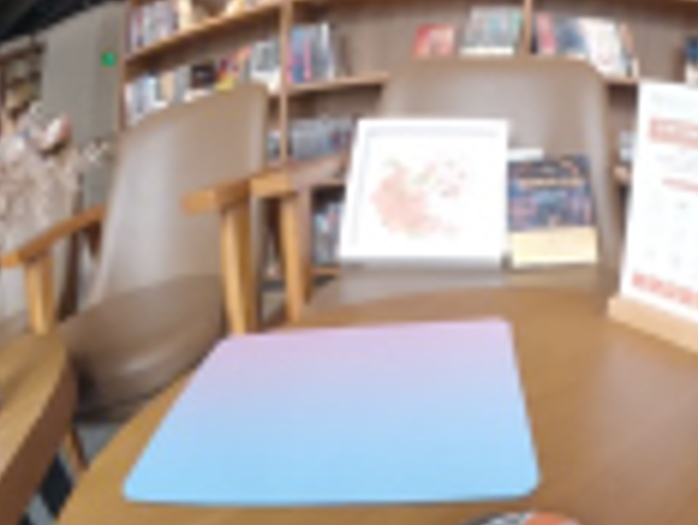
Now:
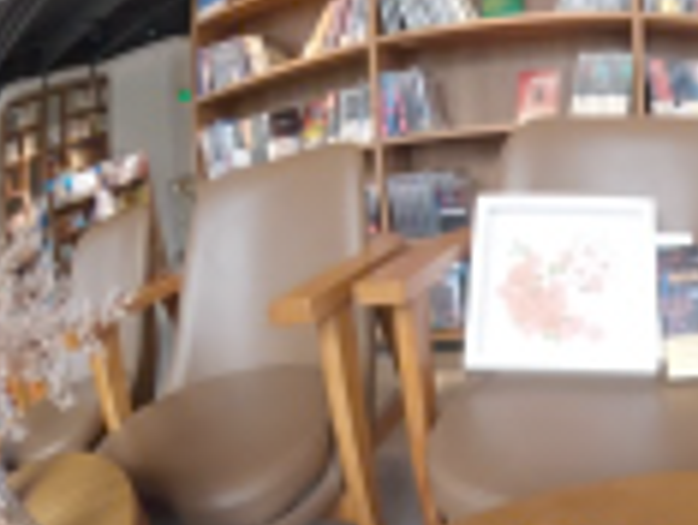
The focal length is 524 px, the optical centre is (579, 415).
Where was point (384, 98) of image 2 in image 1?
[293, 50]
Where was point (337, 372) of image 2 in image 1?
[232, 258]
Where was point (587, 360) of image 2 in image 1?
[442, 252]
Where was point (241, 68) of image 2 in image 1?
[169, 26]
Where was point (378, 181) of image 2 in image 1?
[281, 125]
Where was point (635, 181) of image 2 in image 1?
[496, 108]
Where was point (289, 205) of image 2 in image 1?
[203, 136]
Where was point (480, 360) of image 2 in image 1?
[352, 252]
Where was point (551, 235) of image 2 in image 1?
[418, 150]
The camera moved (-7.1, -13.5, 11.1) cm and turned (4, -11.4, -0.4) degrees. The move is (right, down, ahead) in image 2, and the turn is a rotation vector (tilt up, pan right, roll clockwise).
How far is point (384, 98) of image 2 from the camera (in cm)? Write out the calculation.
In image 1: (293, 50)
Lens distortion: too large to triangulate
Estimated depth ≈ 142.0 cm
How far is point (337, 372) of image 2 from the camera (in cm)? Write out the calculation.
In image 1: (232, 258)
Lens distortion: too large to triangulate
Estimated depth ≈ 62.2 cm
